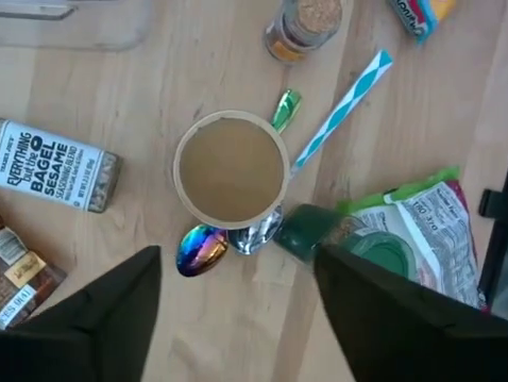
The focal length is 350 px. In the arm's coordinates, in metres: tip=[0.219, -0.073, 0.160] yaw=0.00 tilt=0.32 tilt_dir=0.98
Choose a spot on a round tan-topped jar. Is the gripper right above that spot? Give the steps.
Round tan-topped jar: at (230, 167)
Going straight down, the gripper lands at: (204, 226)
Offset right in the image ≈ 0.011 m
Offset up in the image ≈ 0.027 m
Image right, in the arm's axes = (cos(yaw), sin(yaw)) = (cos(0.00), sin(0.00)) = (1.000, 0.000)
Image up, in the arm's axes = (-sin(yaw), cos(yaw)) = (0.000, 1.000)
Move = offset right * image right + offset up * image up = 0.011 * (1.000, 0.000) + 0.027 * (0.000, 1.000) = (0.011, 0.027) m
Target = tip + move = (0.219, -0.073) + (0.011, 0.027) = (0.230, -0.046) m
Length of the move = sqrt(0.011^2 + 0.027^2) = 0.029 m
Lined up (within 0.02 m)? 0.029 >= 0.02, so no
